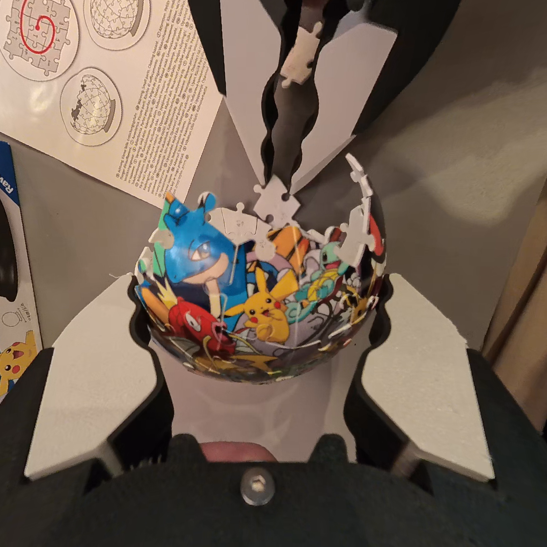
Distance of point (506, 365) relative to point (306, 283)? (Unit: millimetres)
Answer: Approx. 237 mm
Please determine how far apart point (463, 188) and point (184, 86) are. (Unit: millimetres)
Answer: Approx. 197 mm
Nearer to camera: point (463, 188), or point (506, 365)?
Answer: Point (463, 188)
Can you measure point (8, 277) to point (27, 120)? (Unit: millimetres)
Answer: Approx. 119 mm
Does point (8, 277) fall at a range of less than 100 mm from the camera? Yes or no?
Answer: No
Say whether point (306, 283) is located less than 50 mm from the camera that shot this. Yes or no?
Answer: No
